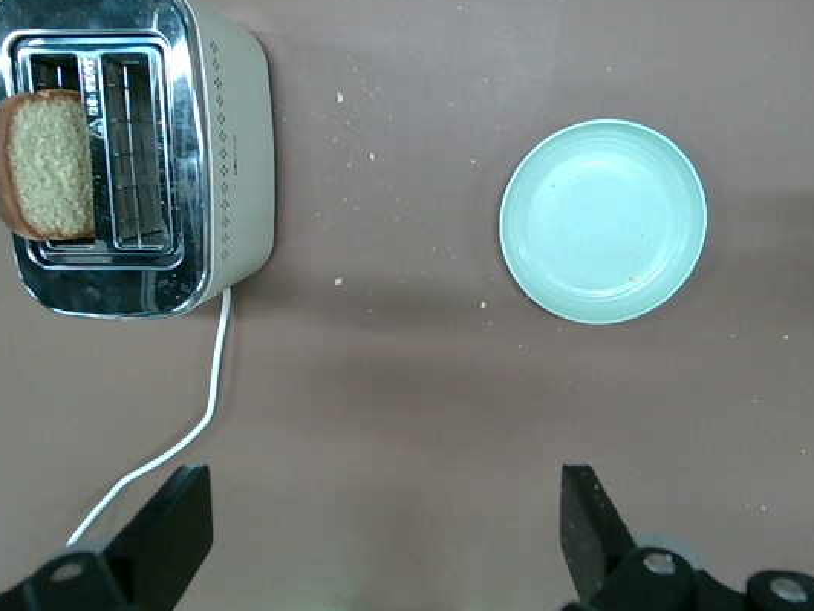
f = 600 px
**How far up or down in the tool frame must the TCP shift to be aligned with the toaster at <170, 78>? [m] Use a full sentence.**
In the tool frame, the vertical correction needed to align with the toaster at <170, 78> is 0.161 metres up.

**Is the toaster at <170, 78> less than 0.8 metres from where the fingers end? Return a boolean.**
True

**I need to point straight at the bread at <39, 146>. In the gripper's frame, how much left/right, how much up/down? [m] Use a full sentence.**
To line the gripper up with the bread at <39, 146> in its own frame, it should move 0.254 metres left and 0.114 metres up.

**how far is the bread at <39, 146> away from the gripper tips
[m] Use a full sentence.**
Distance from the claw tips to the bread at <39, 146> is estimated at 0.372 metres.

